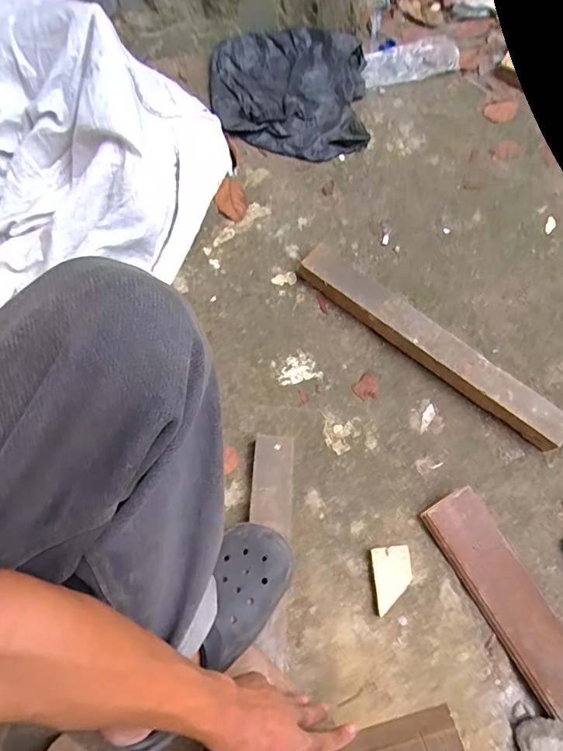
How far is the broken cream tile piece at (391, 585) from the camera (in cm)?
65.7
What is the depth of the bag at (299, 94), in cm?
97.4
